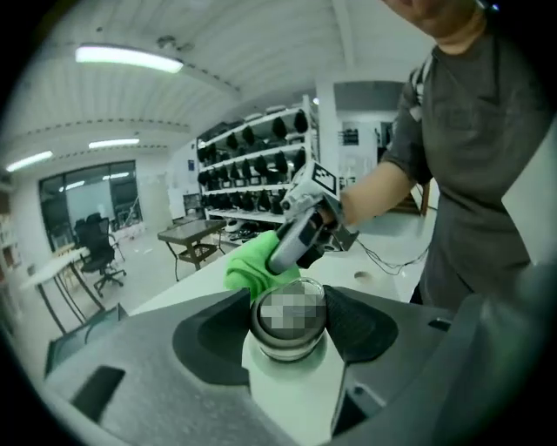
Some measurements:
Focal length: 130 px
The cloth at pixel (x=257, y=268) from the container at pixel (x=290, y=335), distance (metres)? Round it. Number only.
0.08

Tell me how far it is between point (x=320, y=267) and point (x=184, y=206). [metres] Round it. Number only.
5.60

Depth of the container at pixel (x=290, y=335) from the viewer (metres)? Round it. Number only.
0.07

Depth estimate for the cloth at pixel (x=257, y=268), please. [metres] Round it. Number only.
0.14

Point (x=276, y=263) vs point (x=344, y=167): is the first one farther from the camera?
no

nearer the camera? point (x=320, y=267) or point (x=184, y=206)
point (x=320, y=267)

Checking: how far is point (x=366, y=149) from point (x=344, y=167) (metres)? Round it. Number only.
1.50

